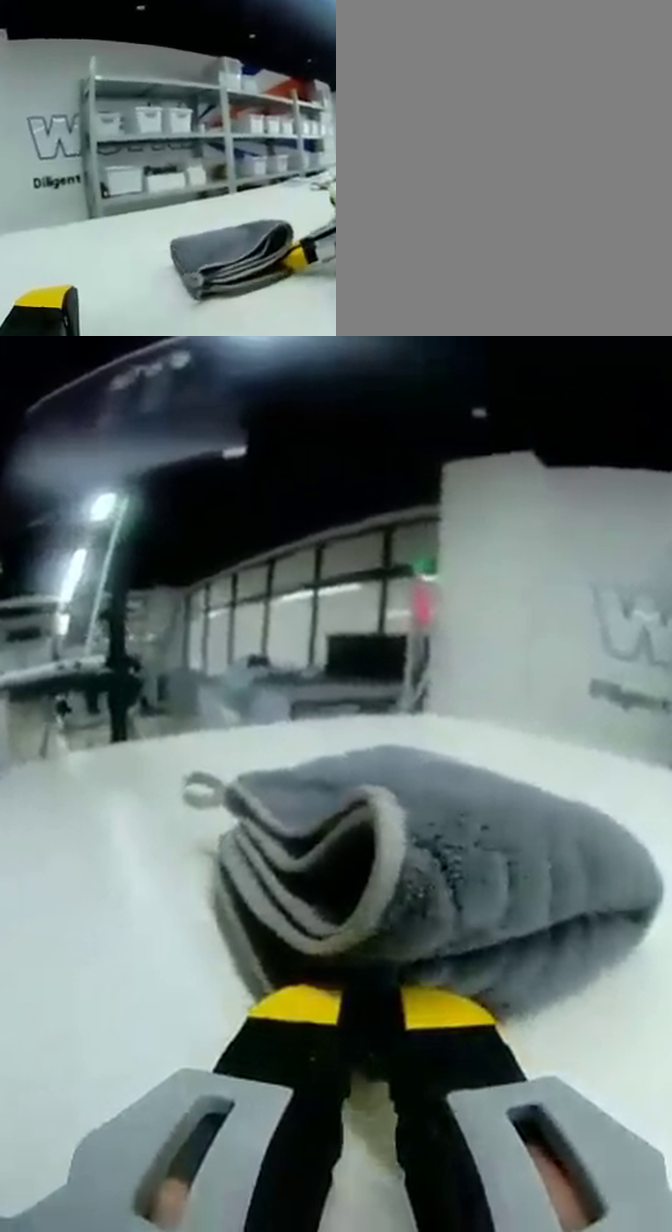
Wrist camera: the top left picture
Query: Tell me if the grey folded towel seen at <233, 256> is nearer to the camera than 3 feet.
Options: No | Yes
Result: Yes
Query: Along the viewing direction, how far away is pixel <215, 166>?
Options: 23 feet | 11 feet
Result: 11 feet
Query: How far would I have to move to get from pixel <189, 195> to pixel <215, 166> in a straight line? A rough figure will do.
Result: 2 feet
Query: Relative to the camera, is pixel <330, 298> nearer than pixel <187, 212>?
Options: Yes | No
Result: Yes
Query: Give the depth of pixel <189, 195> relative to the camera.
Options: 6 feet | 3 feet | 11 feet | 2 feet
Result: 11 feet
Query: What's the camera's distance to pixel <160, 54>?
Options: 4 feet | 6 feet | 2 feet | 11 feet
Result: 11 feet
Query: What margin of depth does pixel <237, 83> have over pixel <282, 314>?
Options: 9 feet | 16 feet
Result: 9 feet
